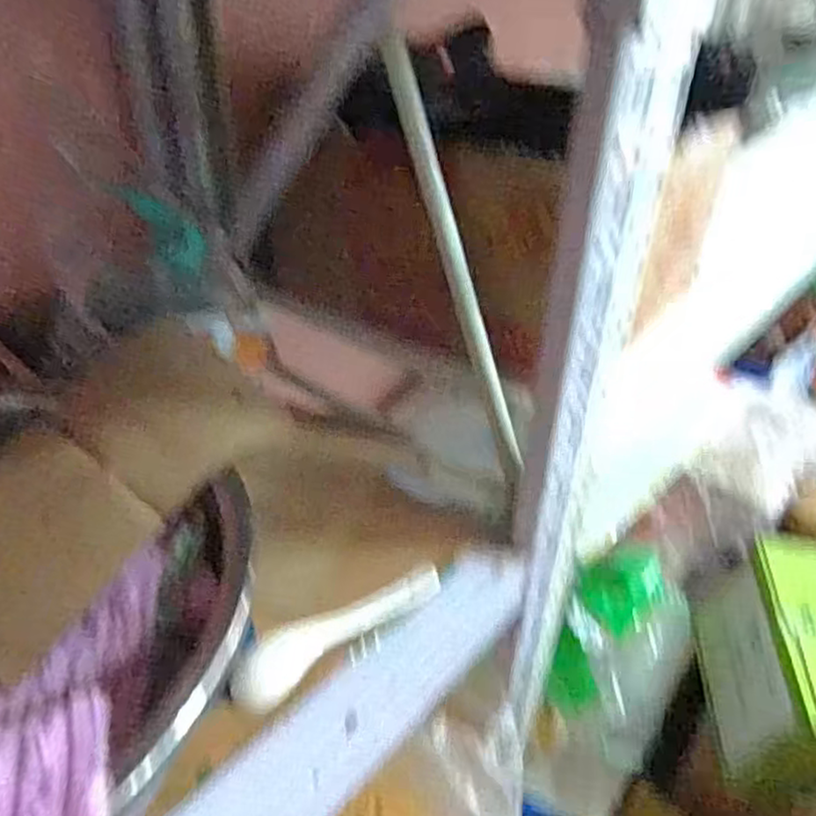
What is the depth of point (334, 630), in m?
0.489
